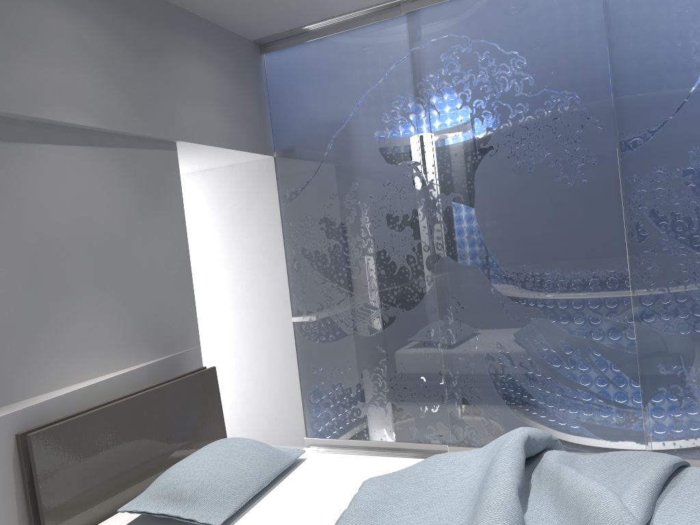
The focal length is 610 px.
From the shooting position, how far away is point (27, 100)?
2.39m

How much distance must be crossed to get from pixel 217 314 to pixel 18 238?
2121 mm

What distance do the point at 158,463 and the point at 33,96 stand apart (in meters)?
1.60

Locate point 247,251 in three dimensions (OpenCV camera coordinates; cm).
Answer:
(-72, -7, 426)

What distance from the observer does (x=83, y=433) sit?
2303 millimetres

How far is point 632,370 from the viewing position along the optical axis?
10.5ft

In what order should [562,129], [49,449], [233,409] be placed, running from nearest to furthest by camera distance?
[49,449] < [562,129] < [233,409]

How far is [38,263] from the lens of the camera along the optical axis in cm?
244

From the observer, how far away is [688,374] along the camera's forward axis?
10.1 ft

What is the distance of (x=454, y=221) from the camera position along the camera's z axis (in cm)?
355

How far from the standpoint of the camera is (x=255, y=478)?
7.68 feet

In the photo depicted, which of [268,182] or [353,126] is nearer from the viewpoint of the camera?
[353,126]

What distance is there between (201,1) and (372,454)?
2866 mm

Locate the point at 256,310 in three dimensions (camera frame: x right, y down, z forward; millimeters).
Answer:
(-656, 339, 4261)

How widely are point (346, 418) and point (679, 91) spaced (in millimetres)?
2686

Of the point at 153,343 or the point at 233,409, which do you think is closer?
the point at 153,343

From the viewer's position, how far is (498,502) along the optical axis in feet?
5.77

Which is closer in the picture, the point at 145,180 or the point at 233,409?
the point at 145,180

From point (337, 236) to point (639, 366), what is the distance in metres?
1.90

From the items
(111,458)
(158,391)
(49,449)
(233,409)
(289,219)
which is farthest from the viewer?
(233,409)

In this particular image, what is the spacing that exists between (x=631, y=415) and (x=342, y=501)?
182 cm

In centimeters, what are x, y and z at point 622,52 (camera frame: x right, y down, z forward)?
(139, -107, 309)

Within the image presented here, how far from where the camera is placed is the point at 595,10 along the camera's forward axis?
3147mm
